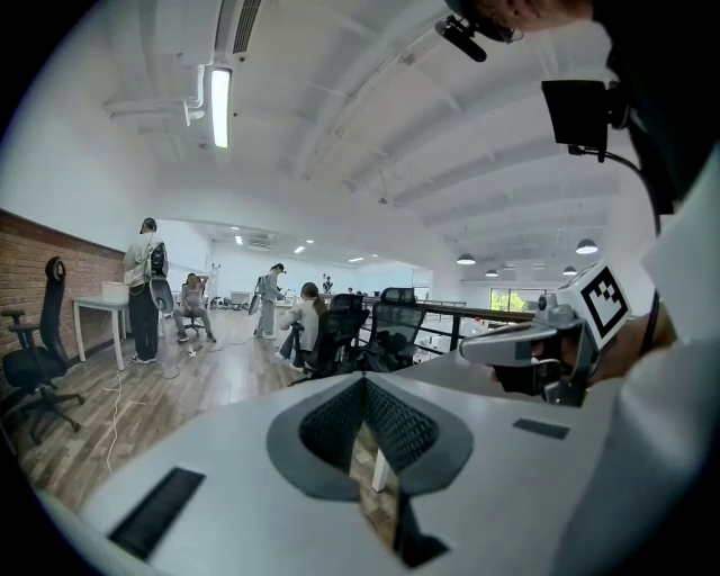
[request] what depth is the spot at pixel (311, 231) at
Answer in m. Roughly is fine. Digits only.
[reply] 3.50
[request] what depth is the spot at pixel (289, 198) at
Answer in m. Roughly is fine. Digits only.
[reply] 3.17
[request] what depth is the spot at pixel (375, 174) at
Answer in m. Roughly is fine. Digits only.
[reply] 3.25
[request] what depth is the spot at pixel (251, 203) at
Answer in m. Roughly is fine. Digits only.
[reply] 2.77
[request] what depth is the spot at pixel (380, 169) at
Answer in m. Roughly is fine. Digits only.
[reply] 3.09
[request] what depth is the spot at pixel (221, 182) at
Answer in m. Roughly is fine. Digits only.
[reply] 2.39
